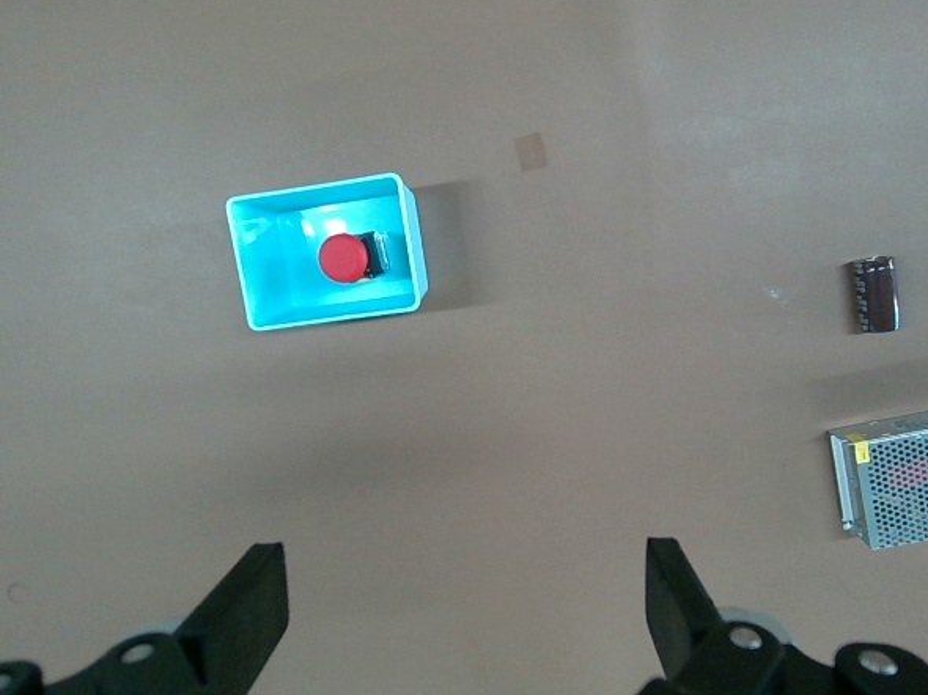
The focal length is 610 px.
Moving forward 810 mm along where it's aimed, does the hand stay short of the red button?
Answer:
Nope
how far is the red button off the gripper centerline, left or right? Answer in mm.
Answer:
122 to the left
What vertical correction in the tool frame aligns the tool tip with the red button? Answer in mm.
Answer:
84 up
